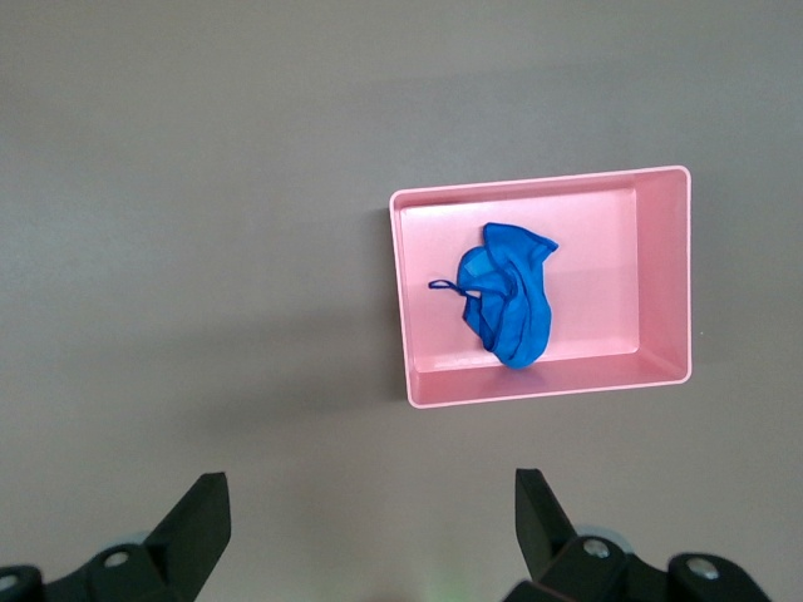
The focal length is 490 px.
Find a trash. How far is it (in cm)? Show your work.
Location: (508, 295)
Edge pixels: (474, 330), (557, 245)
Apparent span = √((557 − 474)² + (330 − 245)²) = 119 px
Physical span ≈ 14.6 cm
Distance = focal length × physical span / apparent span = 490 × 14.6 / 119 = 60.1 cm
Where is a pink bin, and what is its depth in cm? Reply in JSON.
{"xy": [664, 276], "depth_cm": 56.4}
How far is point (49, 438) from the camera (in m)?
0.652
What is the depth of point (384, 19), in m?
0.574
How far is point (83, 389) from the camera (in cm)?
64.1
